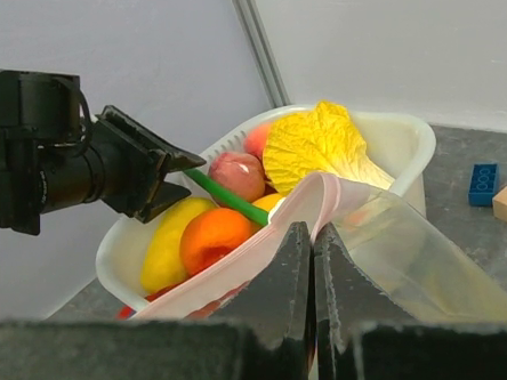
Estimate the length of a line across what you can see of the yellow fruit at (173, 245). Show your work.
True span ≈ 11.3 cm
Edge pixels: (154, 292), (194, 197)
Span in the image = √((194 − 154)² + (292 − 197)²) = 103 px
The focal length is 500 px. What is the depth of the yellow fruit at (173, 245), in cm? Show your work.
Distance = focal length × true span / span in the image = 500 × 11.3 / 103 = 54.9 cm
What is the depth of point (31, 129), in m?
0.383
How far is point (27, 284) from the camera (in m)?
0.741
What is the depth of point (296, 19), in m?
0.906
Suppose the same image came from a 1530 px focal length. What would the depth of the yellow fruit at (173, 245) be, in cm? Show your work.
Distance = focal length × true span / span in the image = 1530 × 11.3 / 103 = 167.9 cm
